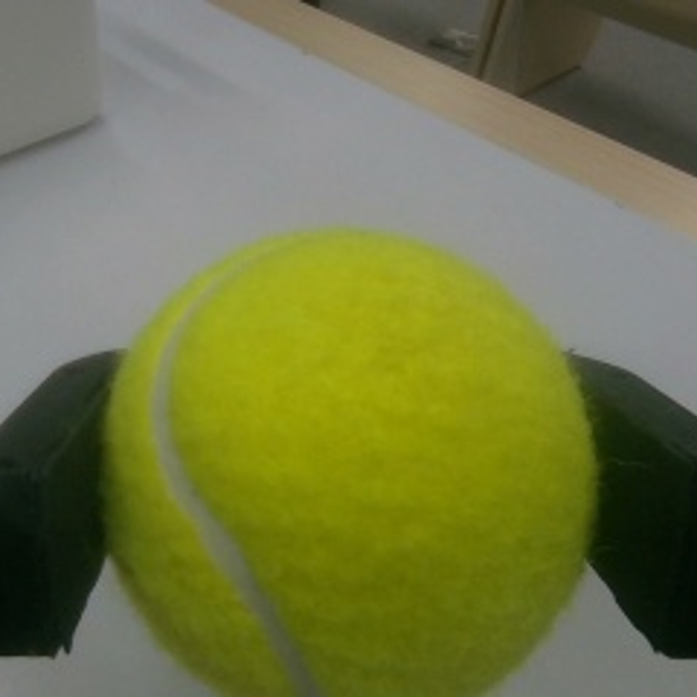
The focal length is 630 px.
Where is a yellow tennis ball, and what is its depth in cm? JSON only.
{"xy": [352, 471], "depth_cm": 6.8}
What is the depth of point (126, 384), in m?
0.081
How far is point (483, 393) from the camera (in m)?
0.072
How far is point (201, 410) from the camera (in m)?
0.072
